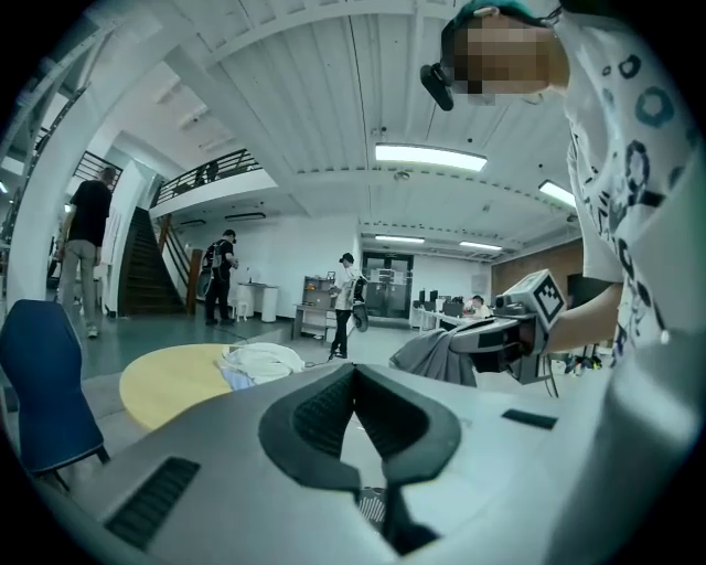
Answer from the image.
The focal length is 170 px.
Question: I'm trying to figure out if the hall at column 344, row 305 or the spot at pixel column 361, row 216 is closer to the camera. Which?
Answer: the hall at column 344, row 305

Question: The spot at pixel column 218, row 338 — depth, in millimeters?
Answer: about 1730 mm

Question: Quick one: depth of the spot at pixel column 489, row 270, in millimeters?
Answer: about 4468 mm

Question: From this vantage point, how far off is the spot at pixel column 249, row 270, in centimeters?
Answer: about 370.5 cm

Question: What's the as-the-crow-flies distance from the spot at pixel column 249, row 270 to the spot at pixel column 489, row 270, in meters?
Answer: about 6.992 m

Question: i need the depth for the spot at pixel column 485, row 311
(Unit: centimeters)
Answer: about 257.0 cm

